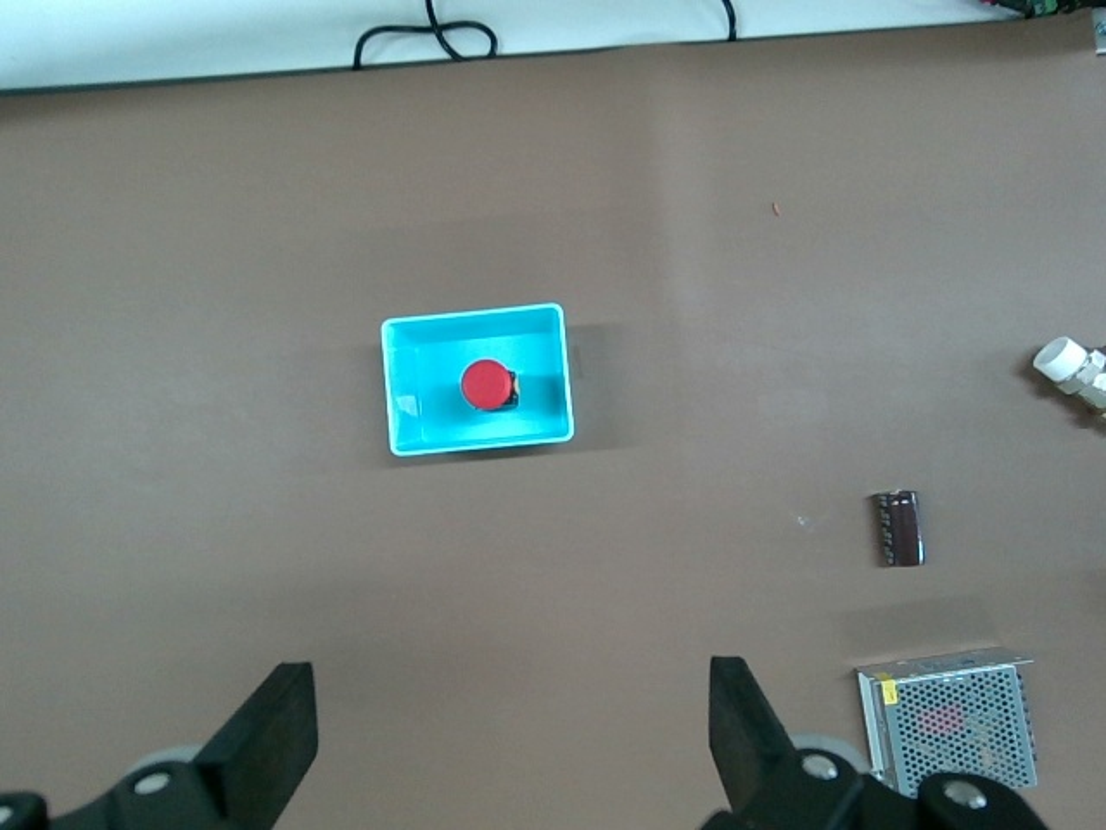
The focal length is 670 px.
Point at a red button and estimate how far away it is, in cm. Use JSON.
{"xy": [486, 381], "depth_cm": 51.1}
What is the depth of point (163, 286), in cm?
60.5
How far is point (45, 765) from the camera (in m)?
0.585
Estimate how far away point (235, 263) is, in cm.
60.4
